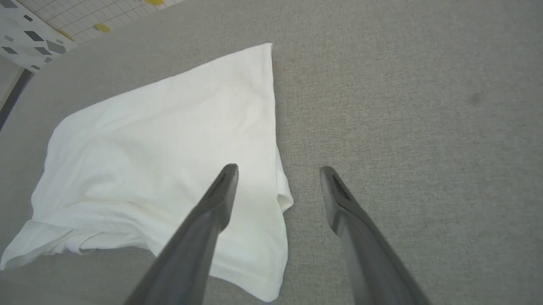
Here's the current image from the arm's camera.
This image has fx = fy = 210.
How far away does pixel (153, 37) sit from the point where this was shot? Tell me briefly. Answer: 34.0 cm, roughly.
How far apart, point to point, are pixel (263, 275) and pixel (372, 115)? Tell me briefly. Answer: ~15.6 cm
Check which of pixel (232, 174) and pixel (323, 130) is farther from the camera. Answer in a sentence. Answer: Pixel (323, 130) is the more distant one.
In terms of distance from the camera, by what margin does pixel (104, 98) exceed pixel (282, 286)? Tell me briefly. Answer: By about 15.5 cm.
